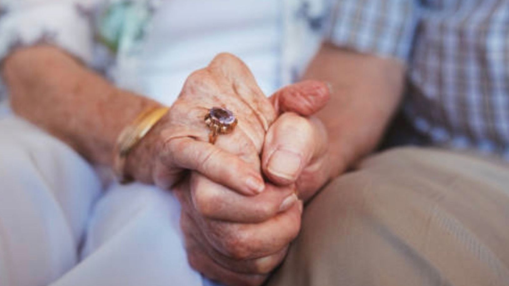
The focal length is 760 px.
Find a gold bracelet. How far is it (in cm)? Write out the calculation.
Position in the image: (134, 139)
Edge pixels: (114, 171), (153, 107)
Apparent size = √((153 - 114)² + (171 - 107)²) = 75 px
Actual size ≈ 6.3 cm
Depth = focal length · actual size / apparent size = 760 · 6.3 / 75 = 63.8 cm
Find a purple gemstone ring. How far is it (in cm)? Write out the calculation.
Position in the image: (219, 122)
Edge pixels: (208, 137), (229, 110)
Apparent size = √((229 - 208)² + (137 - 110)²) = 34 px
Actual size ≈ 2.4 cm
Depth = focal length · actual size / apparent size = 760 · 2.4 / 34 = 53.6 cm
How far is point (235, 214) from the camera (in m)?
0.524
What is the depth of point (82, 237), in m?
0.693
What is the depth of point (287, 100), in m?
0.573
